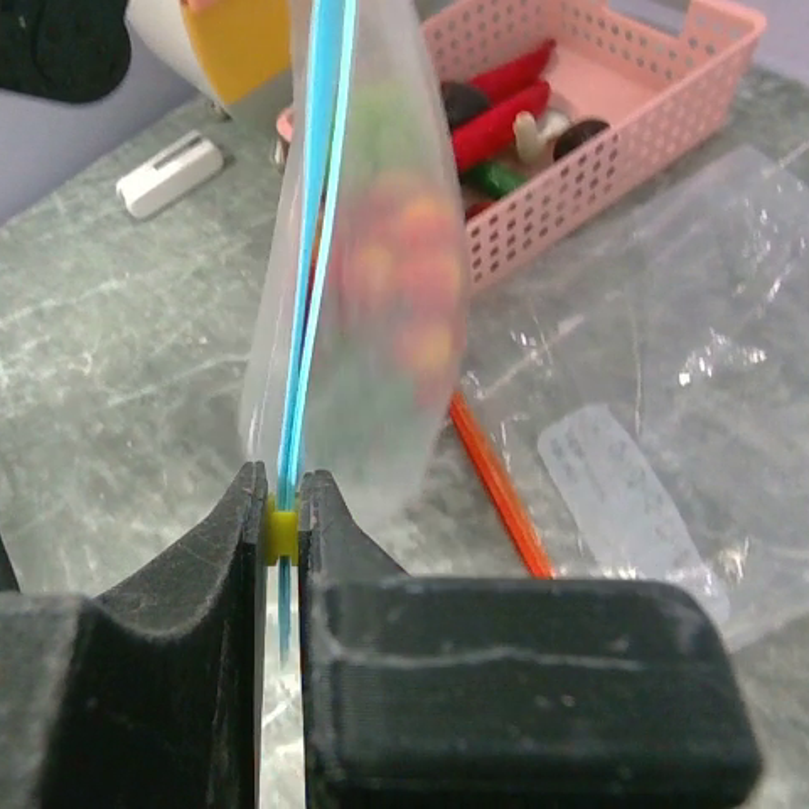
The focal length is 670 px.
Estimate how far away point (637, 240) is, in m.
0.477
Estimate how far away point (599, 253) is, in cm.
48.0
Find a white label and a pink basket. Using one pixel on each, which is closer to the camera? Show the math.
White label: pixel (629, 521), depth: about 38.1 cm
Pink basket: pixel (681, 100), depth: about 44.5 cm
Comparison: 38.1 < 44.5
Closer to the camera: white label
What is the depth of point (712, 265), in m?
0.451
